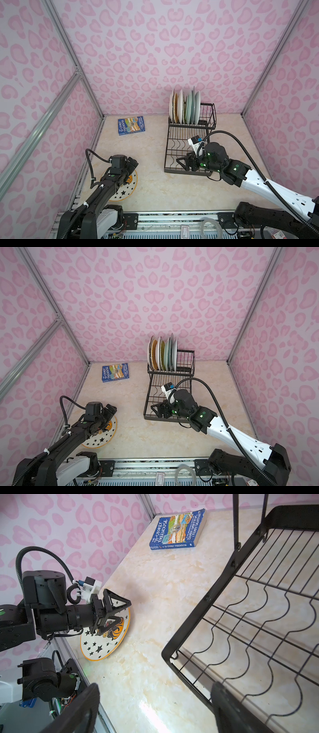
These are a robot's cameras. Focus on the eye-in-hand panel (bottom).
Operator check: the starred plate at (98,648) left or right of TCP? Left.
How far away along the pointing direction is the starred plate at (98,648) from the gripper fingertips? 0.293 m.
